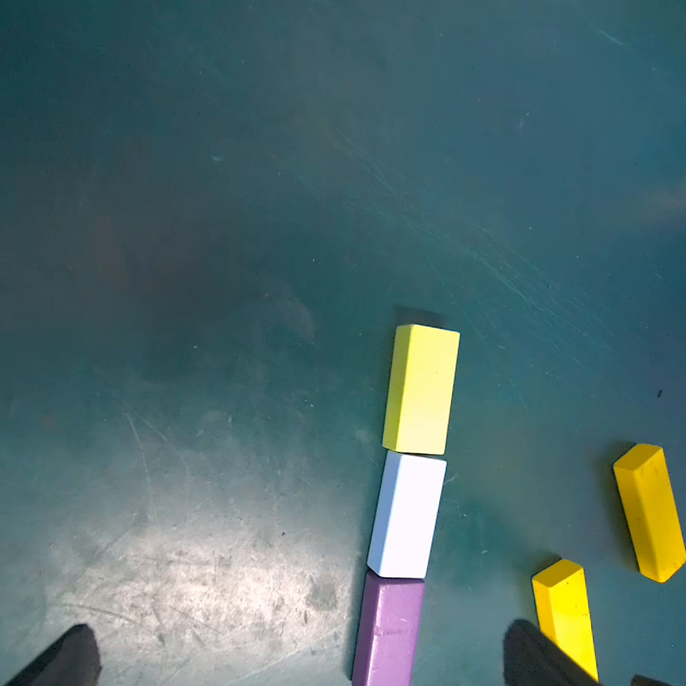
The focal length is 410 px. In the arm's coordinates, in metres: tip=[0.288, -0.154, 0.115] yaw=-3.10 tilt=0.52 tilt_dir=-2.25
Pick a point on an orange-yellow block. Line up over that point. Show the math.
Orange-yellow block: at (643, 474)
Where the gripper would land: (225, 483)
Gap right in the image ≈ 0.265 m
Gap up in the image ≈ -0.020 m (measured parallel to the ground, though from here the point appears above the landing spot)
Image right, in the arm's axes = (cos(yaw), sin(yaw)) = (cos(-3.10), sin(-3.10)) = (-0.999, -0.042)
Image up, in the arm's axes = (-sin(yaw), cos(yaw)) = (0.042, -0.999)
Move = gap right × image right + gap up × image up = 0.265 × (-0.999, -0.042) + (-0.020) × (0.042, -0.999) = (-0.266, 0.009) m
Goal = tip + move = (0.288, -0.154) + (-0.266, 0.009) = (0.022, -0.145) m
Distance to move = √((-0.266)² + 0.009²) = 0.266 m
Already lined up (within 0.02 m)? 0.266 ≥ 0.02, so no
